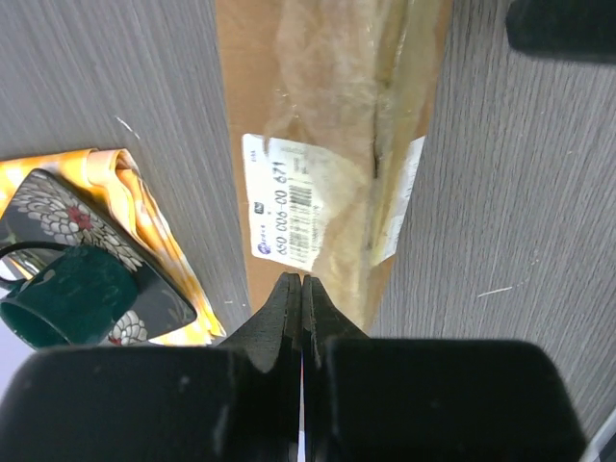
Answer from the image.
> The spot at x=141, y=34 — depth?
23.5 cm.
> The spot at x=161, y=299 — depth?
38.5 cm.
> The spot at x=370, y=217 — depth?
16.3 cm.
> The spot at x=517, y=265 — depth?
24.1 cm.
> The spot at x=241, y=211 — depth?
19.4 cm.
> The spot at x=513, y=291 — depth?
25.5 cm.
